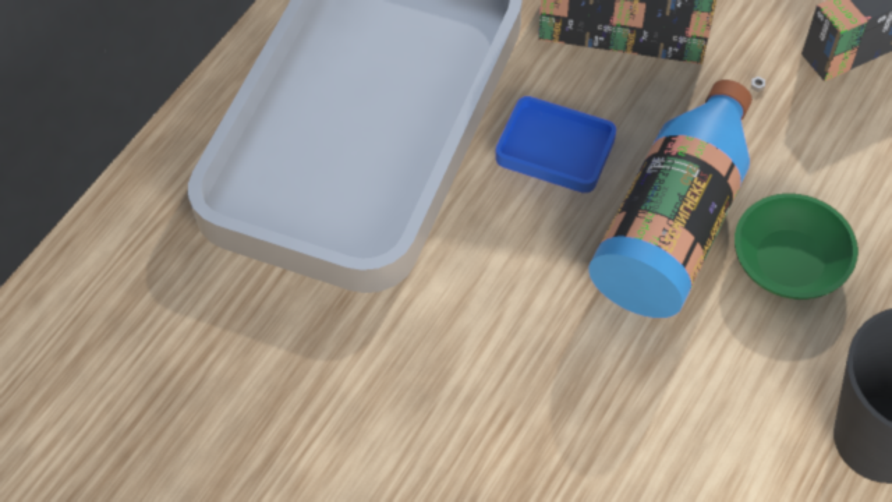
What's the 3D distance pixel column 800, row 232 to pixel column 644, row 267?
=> about 15 centimeters
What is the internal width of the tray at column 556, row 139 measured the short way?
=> about 5 centimeters
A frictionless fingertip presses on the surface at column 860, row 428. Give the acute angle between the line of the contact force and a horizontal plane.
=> about 8 deg
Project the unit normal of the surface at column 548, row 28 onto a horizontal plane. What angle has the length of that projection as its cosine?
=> about 0 deg
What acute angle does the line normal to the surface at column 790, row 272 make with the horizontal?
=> about 90 deg
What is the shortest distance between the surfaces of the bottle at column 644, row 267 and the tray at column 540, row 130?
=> about 3 centimeters
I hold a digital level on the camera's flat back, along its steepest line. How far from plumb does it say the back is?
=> about 59 deg
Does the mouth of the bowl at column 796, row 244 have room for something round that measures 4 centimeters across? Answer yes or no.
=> yes
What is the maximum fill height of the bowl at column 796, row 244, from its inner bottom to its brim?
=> about 2 centimeters
